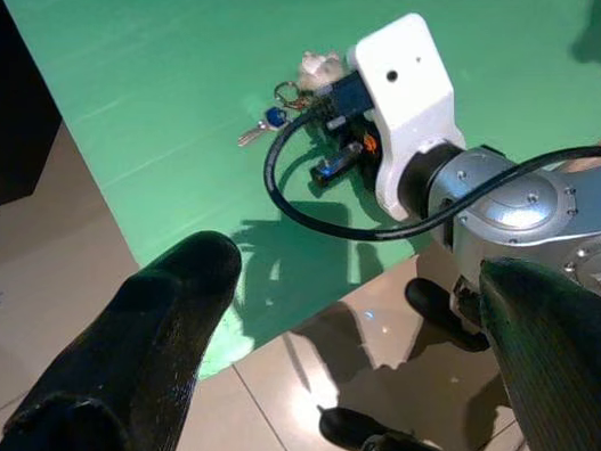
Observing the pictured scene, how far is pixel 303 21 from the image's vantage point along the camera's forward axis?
1.310ft

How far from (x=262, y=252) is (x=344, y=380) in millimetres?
542

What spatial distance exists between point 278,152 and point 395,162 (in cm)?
6.4

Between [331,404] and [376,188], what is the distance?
0.624m

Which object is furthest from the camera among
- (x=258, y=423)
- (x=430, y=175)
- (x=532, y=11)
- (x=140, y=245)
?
(x=258, y=423)

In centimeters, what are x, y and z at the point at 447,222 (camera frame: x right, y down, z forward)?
(7.5, -0.1, 23.5)

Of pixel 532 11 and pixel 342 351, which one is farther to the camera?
pixel 342 351

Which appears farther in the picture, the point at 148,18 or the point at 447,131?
the point at 148,18

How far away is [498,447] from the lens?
79.6cm

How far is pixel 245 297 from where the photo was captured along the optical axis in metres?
0.337

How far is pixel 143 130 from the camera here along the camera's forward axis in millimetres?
370

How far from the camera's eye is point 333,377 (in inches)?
32.06

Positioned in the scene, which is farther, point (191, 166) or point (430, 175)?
point (191, 166)

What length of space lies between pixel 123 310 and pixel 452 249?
20.8 cm

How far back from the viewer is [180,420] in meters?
0.082

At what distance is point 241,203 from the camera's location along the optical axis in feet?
1.164

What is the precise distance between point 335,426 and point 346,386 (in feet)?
0.222

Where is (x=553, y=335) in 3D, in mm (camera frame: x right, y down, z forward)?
(40, 18, 73)

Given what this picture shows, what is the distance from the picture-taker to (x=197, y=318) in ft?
0.273

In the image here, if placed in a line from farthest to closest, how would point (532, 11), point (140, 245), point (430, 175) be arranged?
point (532, 11) → point (140, 245) → point (430, 175)

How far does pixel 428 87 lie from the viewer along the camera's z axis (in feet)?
0.777

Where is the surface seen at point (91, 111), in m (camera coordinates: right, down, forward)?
(-0.167, -0.092, 0.373)
